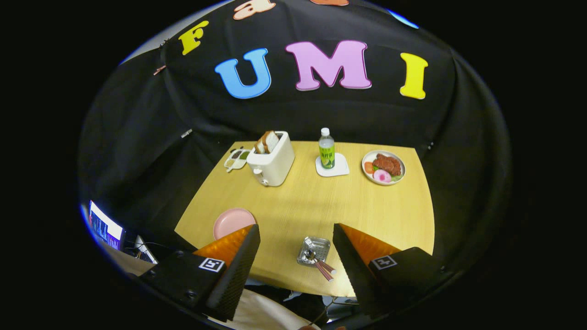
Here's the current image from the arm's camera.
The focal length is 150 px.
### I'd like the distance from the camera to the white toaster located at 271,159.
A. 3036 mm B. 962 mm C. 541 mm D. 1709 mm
C.

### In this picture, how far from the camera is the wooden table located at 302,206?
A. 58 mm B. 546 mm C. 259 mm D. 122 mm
B.

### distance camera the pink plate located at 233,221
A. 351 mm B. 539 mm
B.

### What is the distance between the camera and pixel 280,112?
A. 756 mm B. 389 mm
A.

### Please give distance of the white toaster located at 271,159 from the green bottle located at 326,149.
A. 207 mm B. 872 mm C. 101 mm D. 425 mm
A.

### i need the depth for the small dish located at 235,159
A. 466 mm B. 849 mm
B.

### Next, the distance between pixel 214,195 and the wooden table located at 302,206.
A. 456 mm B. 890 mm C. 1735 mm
A.

